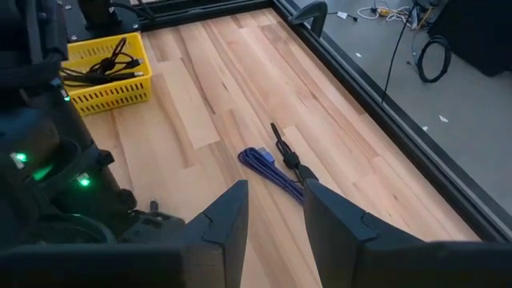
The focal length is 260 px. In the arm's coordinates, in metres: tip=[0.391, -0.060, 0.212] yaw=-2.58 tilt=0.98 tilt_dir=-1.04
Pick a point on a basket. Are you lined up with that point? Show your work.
Basket: at (94, 99)
Spot straight below the gripper: (251, 276)
Offset right in the picture ≈ -0.233 m
Offset up in the picture ≈ 0.221 m
Picture right, in the arm's axes = (cos(yaw), sin(yaw)) = (cos(-2.58), sin(-2.58)) = (-0.846, -0.533)
Picture up, in the arm's axes = (-sin(yaw), cos(yaw)) = (0.533, -0.846)
Move = offset right × picture right + offset up × picture up = -0.233 × (-0.846, -0.533) + 0.221 × (0.533, -0.846) = (0.315, -0.063) m
Goal = tip + move = (0.391, -0.060) + (0.315, -0.063) = (0.706, -0.123) m
Distance to move = √(0.315² + (-0.063)²) = 0.321 m
Lined up (within 0.02 m)? 0.321 ≥ 0.02, so no
